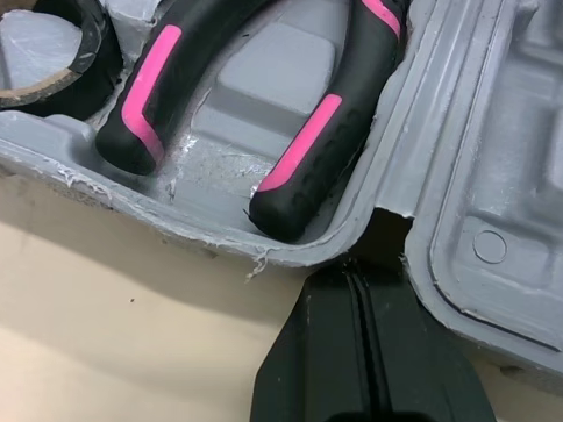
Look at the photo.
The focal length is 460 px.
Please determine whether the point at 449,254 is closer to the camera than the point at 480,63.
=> yes
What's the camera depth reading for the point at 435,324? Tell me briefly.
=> 7.1 cm, roughly.
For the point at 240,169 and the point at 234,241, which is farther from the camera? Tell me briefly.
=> Looks like the point at 240,169.
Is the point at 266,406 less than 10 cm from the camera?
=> yes
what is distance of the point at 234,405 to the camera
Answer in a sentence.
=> I'd say 9.5 cm.
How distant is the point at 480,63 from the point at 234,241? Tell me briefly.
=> Around 7.2 cm, point to point.
